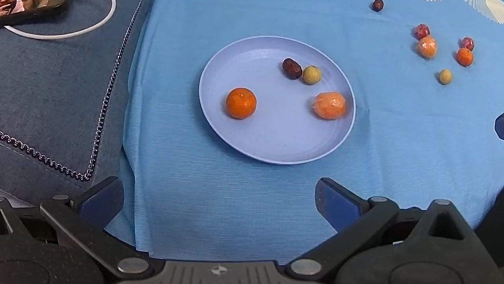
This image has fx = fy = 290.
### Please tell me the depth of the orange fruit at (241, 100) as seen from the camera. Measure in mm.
340 mm

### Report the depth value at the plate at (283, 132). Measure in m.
0.344 m

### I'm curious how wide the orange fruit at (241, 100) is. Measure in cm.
3.6 cm

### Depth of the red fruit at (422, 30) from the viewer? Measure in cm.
44.5 cm

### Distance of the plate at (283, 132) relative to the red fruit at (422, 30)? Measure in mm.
363 mm

